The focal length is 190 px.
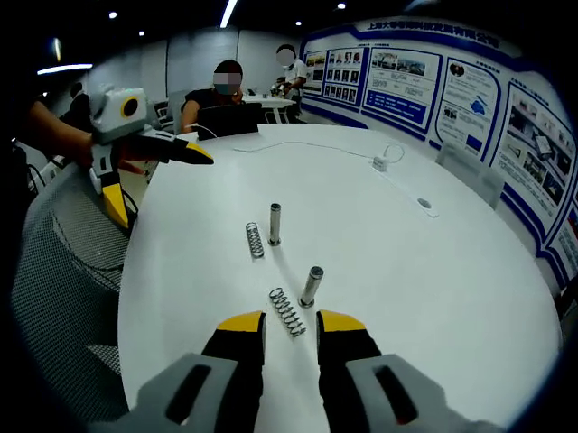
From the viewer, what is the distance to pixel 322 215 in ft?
0.987

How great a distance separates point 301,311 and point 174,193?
12.11 inches

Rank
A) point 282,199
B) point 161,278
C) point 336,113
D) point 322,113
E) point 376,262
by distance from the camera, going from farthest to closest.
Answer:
point 322,113
point 336,113
point 282,199
point 376,262
point 161,278

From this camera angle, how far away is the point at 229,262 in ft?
0.703

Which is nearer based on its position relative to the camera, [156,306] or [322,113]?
[156,306]

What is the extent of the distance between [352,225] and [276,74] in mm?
4915

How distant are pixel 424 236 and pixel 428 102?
7.231 feet

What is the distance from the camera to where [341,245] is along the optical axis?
0.831ft

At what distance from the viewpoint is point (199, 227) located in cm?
25.2

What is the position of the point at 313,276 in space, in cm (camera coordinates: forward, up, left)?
(14.7, -4.2, -1.7)

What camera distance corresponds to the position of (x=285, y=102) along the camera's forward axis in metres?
1.867

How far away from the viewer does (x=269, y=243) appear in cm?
24.5

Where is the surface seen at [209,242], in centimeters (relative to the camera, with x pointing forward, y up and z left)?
(23.4, -2.5, 10.9)

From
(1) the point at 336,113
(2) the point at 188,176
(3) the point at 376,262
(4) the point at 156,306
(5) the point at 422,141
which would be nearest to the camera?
(4) the point at 156,306

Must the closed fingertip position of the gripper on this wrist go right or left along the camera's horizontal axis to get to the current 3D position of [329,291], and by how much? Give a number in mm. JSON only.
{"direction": "right", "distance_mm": 37}

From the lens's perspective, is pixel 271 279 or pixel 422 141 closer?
pixel 271 279

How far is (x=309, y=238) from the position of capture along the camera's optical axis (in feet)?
0.849

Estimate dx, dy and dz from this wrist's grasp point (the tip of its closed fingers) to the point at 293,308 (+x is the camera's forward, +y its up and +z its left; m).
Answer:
(0.055, -0.025, 0.003)

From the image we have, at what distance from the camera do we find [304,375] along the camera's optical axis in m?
0.127

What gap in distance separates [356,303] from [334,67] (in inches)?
149.57

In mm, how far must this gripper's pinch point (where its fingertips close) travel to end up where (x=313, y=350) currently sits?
62

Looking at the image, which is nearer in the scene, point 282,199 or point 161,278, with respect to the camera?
point 161,278

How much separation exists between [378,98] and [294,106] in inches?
47.53

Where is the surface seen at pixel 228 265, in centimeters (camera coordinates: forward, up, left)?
(21.1, -5.0, 7.6)

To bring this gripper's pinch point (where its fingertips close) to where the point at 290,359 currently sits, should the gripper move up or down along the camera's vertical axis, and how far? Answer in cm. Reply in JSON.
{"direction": "down", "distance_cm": 6.0}

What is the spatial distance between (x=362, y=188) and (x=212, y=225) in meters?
0.305

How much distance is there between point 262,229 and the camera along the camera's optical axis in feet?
0.863
